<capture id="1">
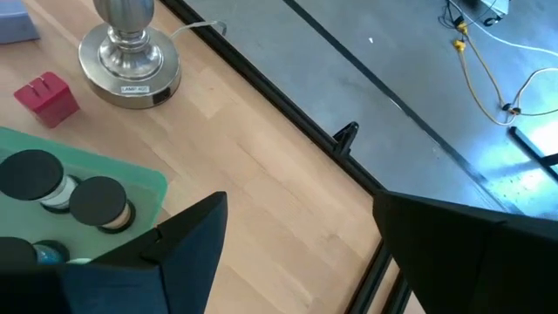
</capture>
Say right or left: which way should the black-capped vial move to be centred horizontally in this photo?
right

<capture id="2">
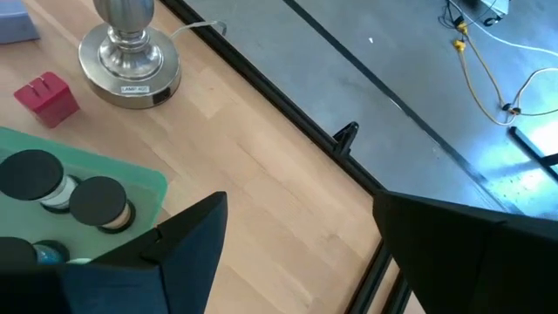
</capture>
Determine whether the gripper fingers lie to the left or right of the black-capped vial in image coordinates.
right

